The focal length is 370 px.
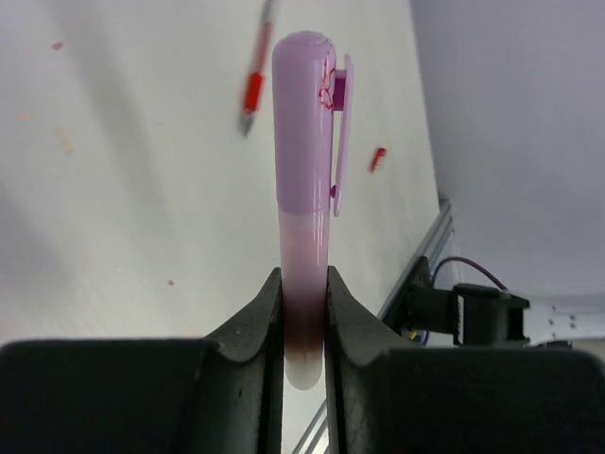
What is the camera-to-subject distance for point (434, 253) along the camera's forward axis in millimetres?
680

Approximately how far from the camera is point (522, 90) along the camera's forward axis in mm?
616

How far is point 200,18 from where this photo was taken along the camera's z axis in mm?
246

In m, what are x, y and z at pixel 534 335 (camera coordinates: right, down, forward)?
(0.277, 0.130, 0.448)

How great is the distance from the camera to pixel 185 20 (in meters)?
0.236

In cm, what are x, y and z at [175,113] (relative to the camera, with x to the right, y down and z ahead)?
(-8.3, -7.2, 23.1)

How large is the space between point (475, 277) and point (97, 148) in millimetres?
791

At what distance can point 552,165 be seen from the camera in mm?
646

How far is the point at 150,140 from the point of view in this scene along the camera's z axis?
0.712 feet

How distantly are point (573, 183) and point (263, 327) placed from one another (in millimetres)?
740

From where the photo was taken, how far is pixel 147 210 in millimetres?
216

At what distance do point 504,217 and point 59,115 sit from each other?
0.754 m

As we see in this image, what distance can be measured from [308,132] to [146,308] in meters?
0.176

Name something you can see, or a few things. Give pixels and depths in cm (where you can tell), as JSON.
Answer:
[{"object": "pale pink plastic pen", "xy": [304, 260], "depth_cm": 10.2}, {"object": "white tabletop", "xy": [113, 189], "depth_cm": 20.0}, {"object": "slim red-and-clear pen", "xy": [253, 90]}, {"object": "lilac clip cap", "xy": [302, 123], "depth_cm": 8.2}]

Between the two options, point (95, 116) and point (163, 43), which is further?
point (163, 43)

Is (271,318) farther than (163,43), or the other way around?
(163,43)

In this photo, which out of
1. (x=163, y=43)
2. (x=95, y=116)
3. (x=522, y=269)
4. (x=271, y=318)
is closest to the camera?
(x=271, y=318)

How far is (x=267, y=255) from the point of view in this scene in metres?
0.303
